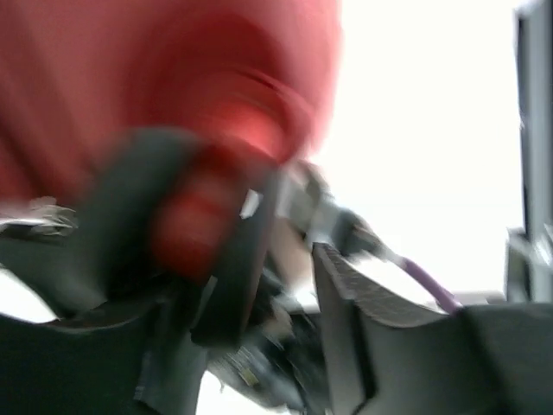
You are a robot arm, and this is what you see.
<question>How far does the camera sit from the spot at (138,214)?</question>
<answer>The camera is 3.7 inches from the spot at (138,214).</answer>
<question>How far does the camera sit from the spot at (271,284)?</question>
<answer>The camera is 7.4 inches from the spot at (271,284).</answer>
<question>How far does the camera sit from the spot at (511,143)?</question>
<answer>The camera is 26.3 inches from the spot at (511,143).</answer>
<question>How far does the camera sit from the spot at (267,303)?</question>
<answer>The camera is 7.2 inches from the spot at (267,303).</answer>
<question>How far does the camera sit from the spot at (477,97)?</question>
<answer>The camera is 26.8 inches from the spot at (477,97).</answer>
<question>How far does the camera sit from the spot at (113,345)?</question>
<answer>The camera is 2.1 inches from the spot at (113,345).</answer>
